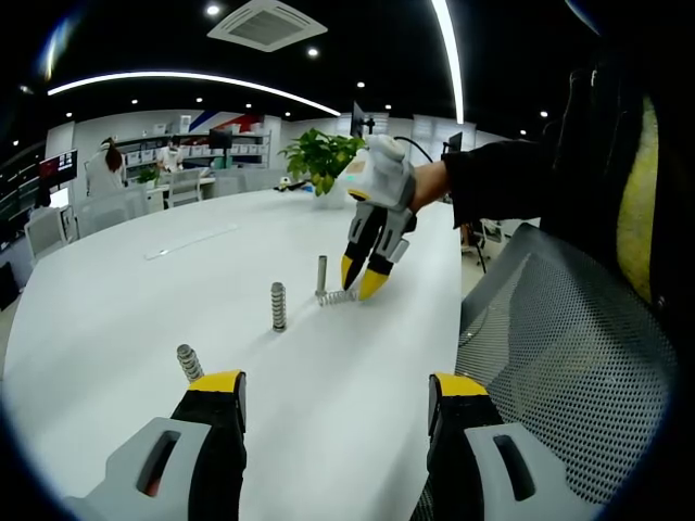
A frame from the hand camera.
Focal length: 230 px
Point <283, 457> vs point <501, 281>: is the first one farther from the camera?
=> No.
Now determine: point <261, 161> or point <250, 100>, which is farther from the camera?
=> Point <261, 161> is further.
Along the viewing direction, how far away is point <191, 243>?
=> The camera is 47.2 cm from point <191, 243>.
